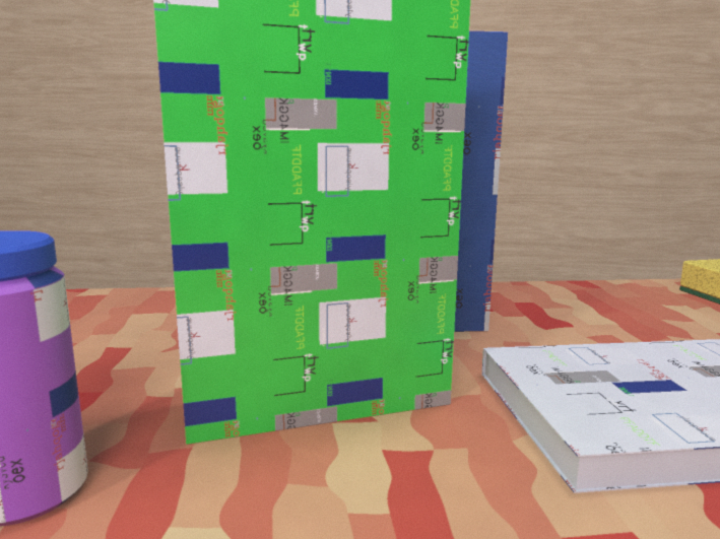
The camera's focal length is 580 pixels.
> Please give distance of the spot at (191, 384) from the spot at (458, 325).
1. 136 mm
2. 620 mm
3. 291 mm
3
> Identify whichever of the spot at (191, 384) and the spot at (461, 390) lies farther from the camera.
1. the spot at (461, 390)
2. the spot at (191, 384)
1
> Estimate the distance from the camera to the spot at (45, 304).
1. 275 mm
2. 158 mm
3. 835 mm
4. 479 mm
1
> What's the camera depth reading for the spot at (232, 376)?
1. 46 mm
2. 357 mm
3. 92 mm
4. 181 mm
2
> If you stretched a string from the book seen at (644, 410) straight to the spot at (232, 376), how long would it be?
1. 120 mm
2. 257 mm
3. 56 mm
2
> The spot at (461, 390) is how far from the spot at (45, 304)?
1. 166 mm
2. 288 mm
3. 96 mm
2
